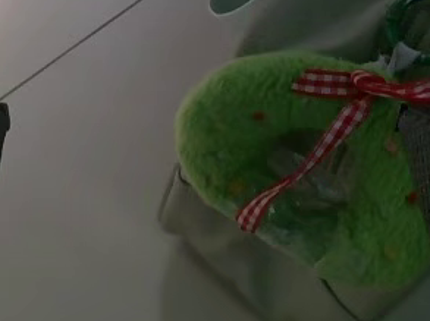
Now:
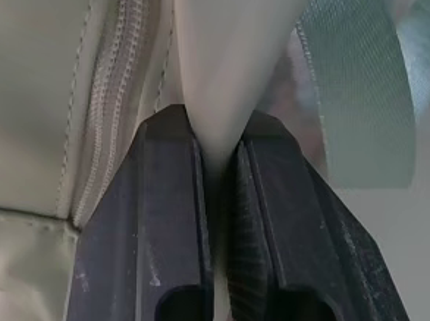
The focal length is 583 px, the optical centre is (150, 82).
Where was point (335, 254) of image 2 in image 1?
on the gripper
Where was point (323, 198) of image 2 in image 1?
on the gripper
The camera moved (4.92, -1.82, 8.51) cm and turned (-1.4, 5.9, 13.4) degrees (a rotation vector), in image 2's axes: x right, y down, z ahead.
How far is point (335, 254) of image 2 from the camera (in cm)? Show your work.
Match in image 1: it moves with the camera, so can't triangulate
Depth by eye ~ 6.5 cm
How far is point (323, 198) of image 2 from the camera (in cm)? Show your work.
Match in image 1: it moves with the camera, so can't triangulate
Depth by eye ~ 7.0 cm
